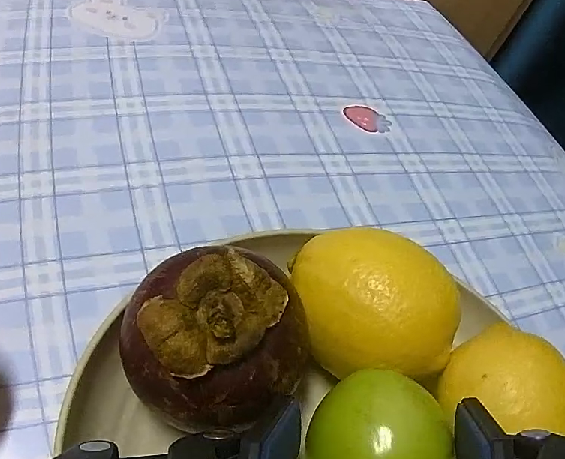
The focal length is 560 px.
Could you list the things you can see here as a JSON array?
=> ["mangosteen", "two yellow lemons", "green fruit", "plate", "checked tablecloth", "gripper fingers"]
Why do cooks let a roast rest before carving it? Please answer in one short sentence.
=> Resting helps the meat keep its juices when it is cut.
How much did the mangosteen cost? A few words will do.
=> Can't tell from the photo.
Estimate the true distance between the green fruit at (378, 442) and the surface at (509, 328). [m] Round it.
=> 0.08
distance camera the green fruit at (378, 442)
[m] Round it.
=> 0.15
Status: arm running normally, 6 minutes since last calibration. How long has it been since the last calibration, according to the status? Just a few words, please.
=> 6 minutes
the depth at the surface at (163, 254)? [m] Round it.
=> 0.23
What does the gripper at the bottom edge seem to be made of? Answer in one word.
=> Plastic
